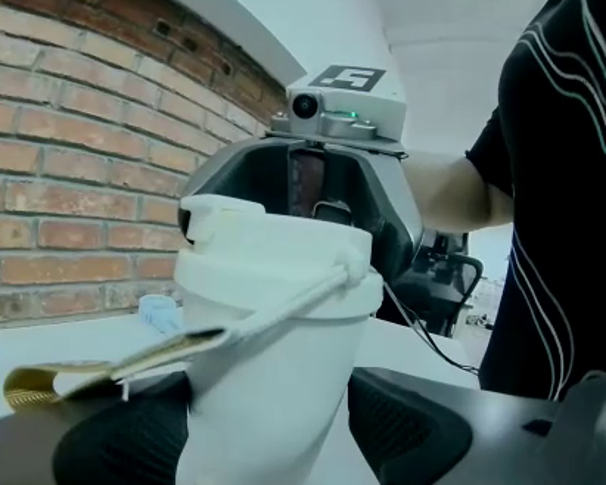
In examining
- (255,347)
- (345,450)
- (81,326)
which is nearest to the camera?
(255,347)

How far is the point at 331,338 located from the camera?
61 millimetres

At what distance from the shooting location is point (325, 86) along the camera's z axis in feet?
0.533

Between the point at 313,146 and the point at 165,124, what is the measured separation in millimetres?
400

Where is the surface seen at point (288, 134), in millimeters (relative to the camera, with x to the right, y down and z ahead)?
(-10, -83, 165)

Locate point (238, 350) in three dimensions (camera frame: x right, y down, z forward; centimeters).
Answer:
(-1.8, 3.1, 5.7)

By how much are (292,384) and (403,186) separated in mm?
112

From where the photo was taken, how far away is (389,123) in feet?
0.520

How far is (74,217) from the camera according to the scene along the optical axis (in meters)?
0.253

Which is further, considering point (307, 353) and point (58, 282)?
point (58, 282)

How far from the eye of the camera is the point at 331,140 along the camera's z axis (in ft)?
0.531

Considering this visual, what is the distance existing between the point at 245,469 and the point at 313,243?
93mm

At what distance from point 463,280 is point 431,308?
0.216 meters

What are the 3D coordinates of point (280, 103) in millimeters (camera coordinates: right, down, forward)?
(-62, -472, 699)

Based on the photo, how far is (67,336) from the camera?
0.206 meters

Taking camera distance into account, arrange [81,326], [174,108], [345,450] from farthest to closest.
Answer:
[174,108], [81,326], [345,450]

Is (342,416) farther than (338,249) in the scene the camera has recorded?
Yes

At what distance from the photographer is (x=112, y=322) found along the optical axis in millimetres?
300

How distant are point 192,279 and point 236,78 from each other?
67.3 cm

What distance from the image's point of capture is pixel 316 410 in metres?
0.066

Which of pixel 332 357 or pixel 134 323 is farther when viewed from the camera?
pixel 134 323

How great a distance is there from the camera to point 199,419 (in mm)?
63

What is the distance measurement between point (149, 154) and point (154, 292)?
28.8 centimetres
